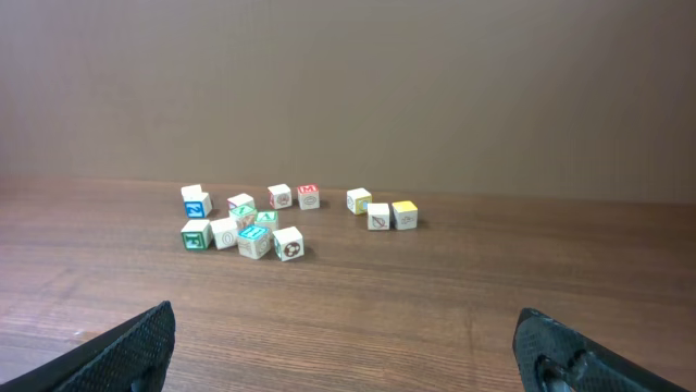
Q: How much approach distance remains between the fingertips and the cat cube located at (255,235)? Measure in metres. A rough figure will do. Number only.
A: 0.31
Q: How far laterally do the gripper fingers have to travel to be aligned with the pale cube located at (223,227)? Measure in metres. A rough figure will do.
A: left: 0.16
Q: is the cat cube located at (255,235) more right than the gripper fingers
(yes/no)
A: no
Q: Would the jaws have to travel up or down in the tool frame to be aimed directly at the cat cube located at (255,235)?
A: down
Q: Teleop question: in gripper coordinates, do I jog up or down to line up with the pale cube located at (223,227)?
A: down
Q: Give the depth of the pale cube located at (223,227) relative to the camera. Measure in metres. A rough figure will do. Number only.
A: 0.47
